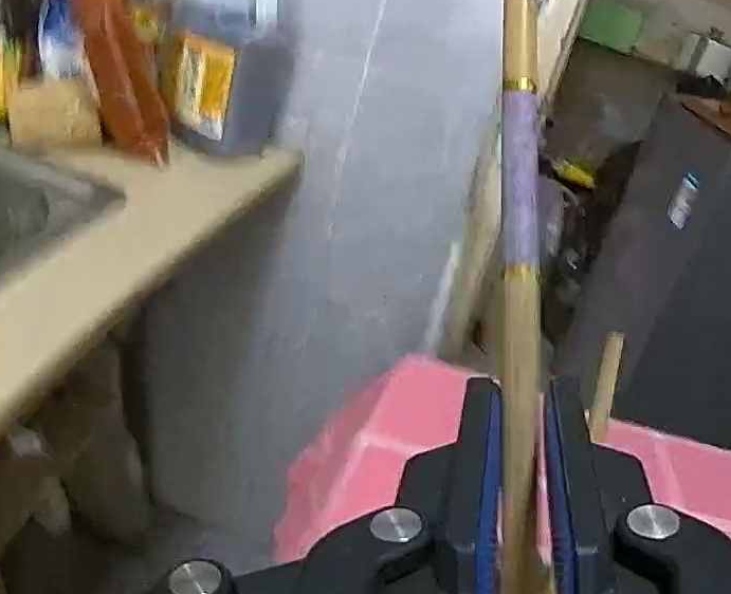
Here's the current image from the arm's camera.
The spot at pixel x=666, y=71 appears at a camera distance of 67 inches.
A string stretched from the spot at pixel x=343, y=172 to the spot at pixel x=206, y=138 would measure 7 inches.
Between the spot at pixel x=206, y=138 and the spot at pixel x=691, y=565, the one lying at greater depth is the spot at pixel x=206, y=138.
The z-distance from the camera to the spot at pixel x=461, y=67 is 26 inches.
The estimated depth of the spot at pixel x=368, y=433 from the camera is 16 inches.
